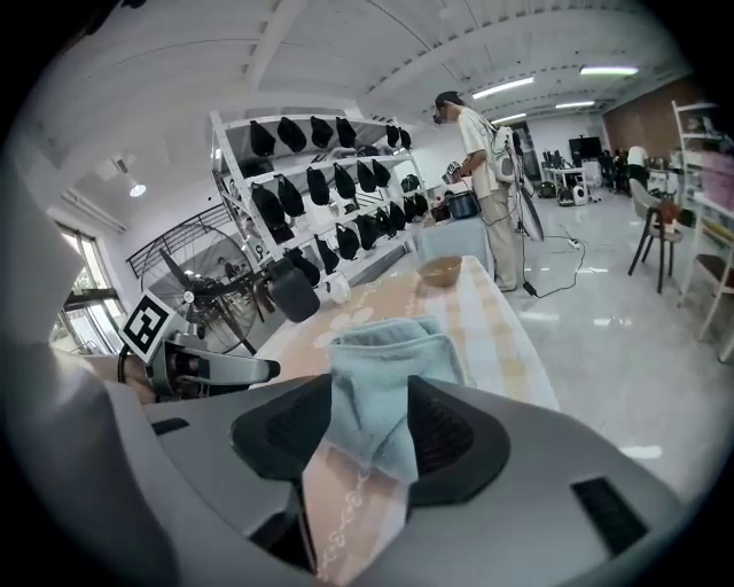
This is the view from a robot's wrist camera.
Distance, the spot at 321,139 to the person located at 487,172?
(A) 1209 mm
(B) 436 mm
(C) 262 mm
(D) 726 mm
(A)
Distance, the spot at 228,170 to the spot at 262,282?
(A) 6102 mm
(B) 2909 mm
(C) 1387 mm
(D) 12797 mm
(C)
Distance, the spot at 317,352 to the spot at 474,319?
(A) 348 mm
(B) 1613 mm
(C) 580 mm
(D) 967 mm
(A)
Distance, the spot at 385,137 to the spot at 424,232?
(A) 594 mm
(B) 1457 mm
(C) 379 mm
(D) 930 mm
(B)
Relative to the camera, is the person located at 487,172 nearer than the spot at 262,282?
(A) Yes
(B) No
(B)
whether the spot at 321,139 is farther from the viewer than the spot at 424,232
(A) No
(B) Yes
(A)
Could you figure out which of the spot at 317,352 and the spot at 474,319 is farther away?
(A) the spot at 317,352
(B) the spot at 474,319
(A)
